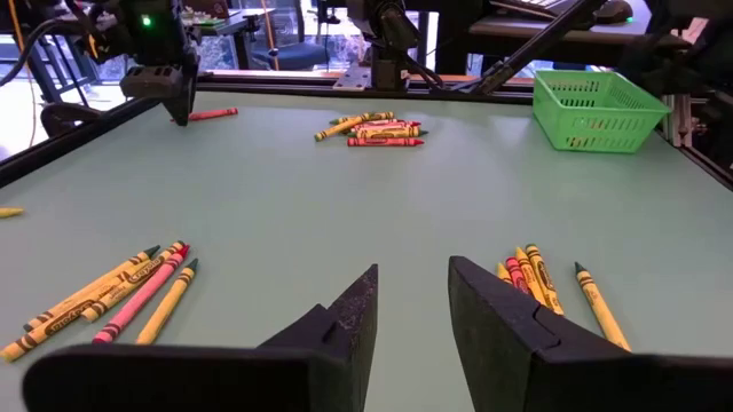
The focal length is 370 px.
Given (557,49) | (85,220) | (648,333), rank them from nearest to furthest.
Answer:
(648,333)
(85,220)
(557,49)

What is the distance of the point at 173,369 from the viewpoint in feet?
0.113

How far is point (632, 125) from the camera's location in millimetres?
397

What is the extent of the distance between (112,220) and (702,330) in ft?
1.484

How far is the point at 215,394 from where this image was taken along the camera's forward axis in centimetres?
3.5

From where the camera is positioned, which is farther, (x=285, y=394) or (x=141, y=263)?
(x=141, y=263)

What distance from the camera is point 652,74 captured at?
475mm

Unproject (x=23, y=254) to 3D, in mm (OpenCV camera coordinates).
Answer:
(-275, 36, 291)

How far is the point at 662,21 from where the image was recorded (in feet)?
1.518

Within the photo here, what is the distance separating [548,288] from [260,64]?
2305 mm

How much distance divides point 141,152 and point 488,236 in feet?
1.323

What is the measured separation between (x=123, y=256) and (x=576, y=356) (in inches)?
12.77

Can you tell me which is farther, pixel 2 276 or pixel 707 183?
pixel 707 183

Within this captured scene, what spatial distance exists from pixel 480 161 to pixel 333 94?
0.920ft

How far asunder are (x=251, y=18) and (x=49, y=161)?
1.851 m

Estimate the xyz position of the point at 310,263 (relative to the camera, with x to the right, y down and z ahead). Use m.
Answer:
(-0.044, 0.041, 0.280)

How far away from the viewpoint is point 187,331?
9.09 inches

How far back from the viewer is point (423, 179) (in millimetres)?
382

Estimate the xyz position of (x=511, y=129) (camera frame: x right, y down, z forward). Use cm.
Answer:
(18.4, -10.4, 48.0)

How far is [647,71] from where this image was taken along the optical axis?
486 millimetres

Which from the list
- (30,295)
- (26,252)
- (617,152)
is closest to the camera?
(30,295)

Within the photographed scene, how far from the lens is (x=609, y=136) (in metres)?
0.410

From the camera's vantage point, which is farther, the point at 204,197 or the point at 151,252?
the point at 204,197
